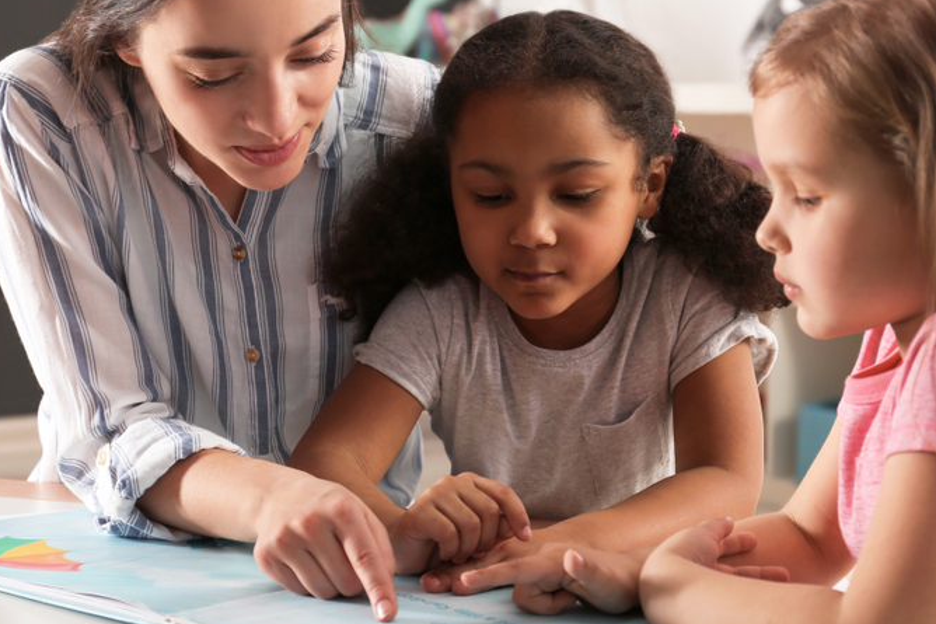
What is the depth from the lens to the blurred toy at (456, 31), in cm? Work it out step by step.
Edges: (414, 56), (476, 1)
True span across the line of sight ~ 23.4 cm
Span in pixels = sqrt((476 - 414)**2 + (56 - 1)**2) = 83 px
Focal length ~ 1160 px
Depth = focal length * true span / span in pixels = 1160 * 23.4 / 83 = 327.0 cm
